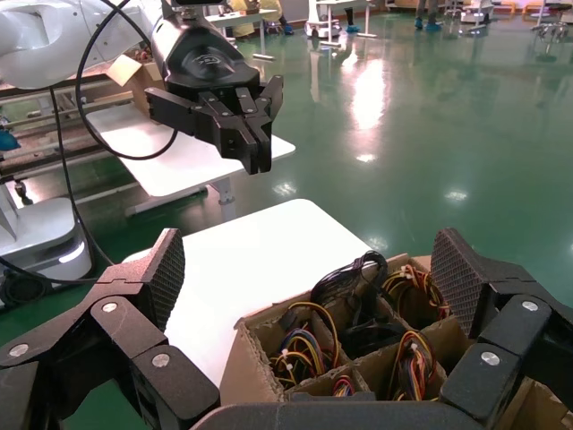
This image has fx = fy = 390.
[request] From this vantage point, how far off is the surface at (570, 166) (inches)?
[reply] 102.3 in.
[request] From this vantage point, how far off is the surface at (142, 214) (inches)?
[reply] 92.3 in.
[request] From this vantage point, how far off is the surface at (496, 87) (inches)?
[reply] 160.1 in.
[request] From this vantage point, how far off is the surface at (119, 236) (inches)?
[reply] 84.7 in.
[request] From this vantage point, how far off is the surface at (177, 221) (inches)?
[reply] 88.6 in.
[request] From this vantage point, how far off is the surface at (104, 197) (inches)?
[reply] 99.4 in.
